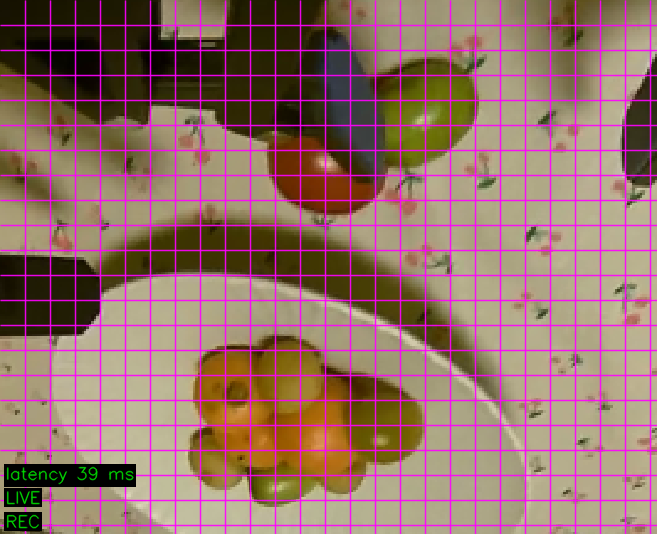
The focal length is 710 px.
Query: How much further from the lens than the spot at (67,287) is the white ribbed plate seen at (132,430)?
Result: 6.5 in
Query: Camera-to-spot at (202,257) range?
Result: 10.8 in
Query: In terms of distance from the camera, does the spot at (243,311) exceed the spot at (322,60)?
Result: yes
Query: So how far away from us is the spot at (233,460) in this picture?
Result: 12.0 in
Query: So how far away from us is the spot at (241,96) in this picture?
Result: 3.8 in
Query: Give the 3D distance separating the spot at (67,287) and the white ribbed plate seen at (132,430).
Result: 7.2 in
